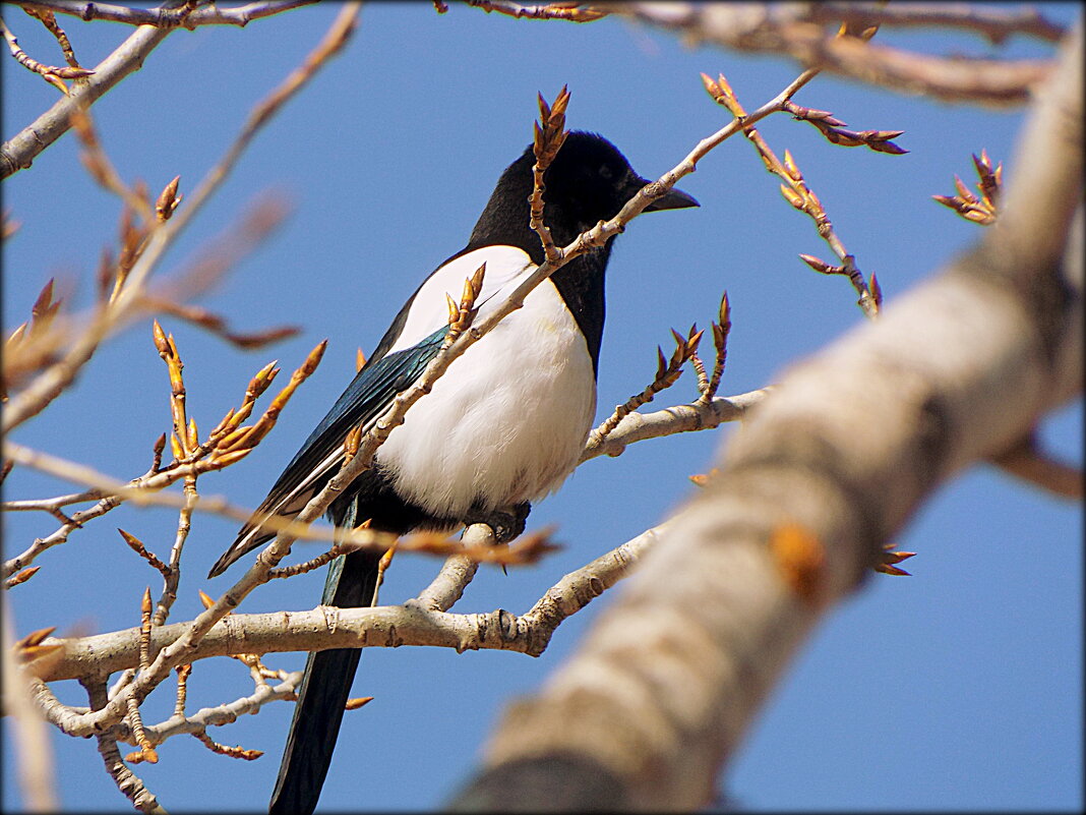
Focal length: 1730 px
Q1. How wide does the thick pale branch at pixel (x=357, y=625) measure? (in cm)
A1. 1.8 cm.

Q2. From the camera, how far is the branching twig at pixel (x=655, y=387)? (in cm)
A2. 98.2 cm.

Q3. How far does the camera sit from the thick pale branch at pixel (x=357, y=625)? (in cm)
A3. 87.6 cm.

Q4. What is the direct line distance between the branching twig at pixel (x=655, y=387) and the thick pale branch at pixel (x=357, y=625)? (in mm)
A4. 226 mm.

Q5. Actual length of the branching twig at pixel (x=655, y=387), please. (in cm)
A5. 9.0 cm.

